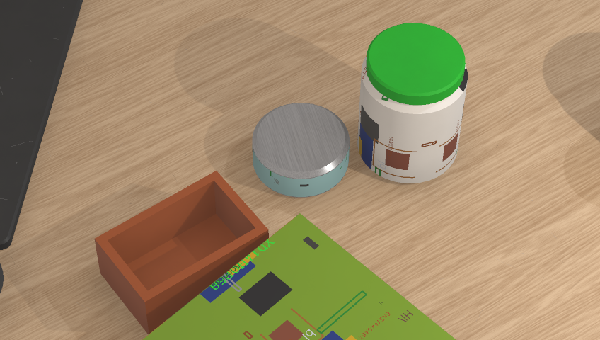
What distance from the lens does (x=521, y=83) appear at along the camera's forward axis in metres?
1.433

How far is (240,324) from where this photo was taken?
47.47 inches

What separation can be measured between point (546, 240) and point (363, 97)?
0.199 meters

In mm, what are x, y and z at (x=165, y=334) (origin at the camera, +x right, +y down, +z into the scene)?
(-104, 127, 1199)

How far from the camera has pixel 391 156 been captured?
4.361 feet

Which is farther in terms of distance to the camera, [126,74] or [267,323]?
[126,74]

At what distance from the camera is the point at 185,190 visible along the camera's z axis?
1.291 m

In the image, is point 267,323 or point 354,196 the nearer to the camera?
point 267,323

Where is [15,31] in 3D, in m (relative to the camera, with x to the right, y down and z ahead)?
(-0.267, -0.130, 1.453)

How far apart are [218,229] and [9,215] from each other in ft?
0.587

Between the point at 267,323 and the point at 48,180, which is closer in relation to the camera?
the point at 267,323

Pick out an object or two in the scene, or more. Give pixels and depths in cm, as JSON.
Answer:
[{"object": "bin", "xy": [177, 248], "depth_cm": 131.2}, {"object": "can", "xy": [301, 149], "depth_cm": 133.8}]

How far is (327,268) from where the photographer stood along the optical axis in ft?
4.064

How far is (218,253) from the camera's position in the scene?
49.31 inches

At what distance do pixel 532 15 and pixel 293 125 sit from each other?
286 mm

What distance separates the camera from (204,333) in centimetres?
120.0

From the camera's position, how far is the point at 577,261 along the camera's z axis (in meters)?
1.311

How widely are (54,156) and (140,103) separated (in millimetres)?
96
